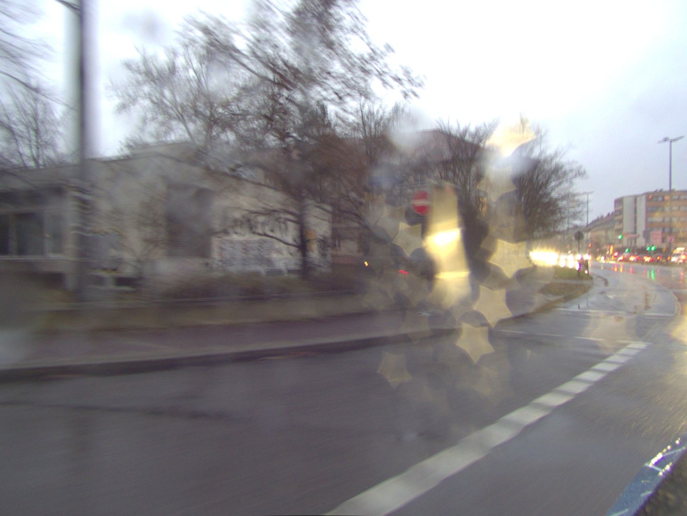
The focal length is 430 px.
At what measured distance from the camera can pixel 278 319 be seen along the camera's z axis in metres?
9.06

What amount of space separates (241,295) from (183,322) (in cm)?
125

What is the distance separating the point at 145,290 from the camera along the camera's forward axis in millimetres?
8028

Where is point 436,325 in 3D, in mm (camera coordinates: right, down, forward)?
(1929, 1365, 9070)

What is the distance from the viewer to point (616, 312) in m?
12.1

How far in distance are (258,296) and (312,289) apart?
1.40m

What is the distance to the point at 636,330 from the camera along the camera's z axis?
9.20 metres

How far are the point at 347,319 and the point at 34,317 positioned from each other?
594cm

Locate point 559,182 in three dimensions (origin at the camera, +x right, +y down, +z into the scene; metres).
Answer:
(16.32, -5.49, 33.33)

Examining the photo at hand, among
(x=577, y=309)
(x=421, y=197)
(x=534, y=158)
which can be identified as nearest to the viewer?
(x=421, y=197)

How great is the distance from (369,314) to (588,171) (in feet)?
94.3

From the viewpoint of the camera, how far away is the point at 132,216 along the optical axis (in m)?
15.9

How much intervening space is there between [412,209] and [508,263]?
1376 cm

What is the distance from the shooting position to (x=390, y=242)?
32.0 m

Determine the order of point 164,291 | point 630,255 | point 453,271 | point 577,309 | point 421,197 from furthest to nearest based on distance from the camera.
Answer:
point 630,255
point 453,271
point 577,309
point 421,197
point 164,291

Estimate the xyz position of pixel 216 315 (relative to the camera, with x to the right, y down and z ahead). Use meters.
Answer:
(-2.55, 1.11, 8.40)

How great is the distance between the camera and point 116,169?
1615 centimetres

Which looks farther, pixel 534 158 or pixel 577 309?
pixel 534 158

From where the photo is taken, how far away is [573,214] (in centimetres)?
3682

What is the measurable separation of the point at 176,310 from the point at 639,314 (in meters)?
11.3

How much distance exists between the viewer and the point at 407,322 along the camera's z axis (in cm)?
934

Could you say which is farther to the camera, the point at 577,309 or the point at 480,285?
the point at 480,285
